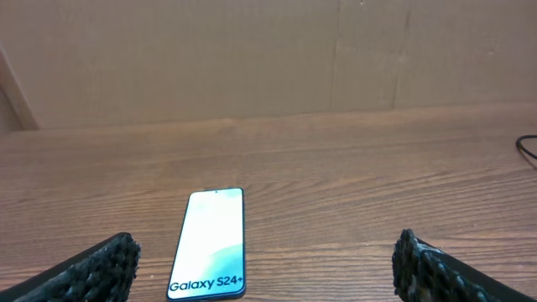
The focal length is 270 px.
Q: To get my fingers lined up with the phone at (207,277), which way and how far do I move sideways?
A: left by 6.0 cm
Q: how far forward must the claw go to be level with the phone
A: 11.5 cm
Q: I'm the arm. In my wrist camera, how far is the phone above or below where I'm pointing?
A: down by 15.7 cm
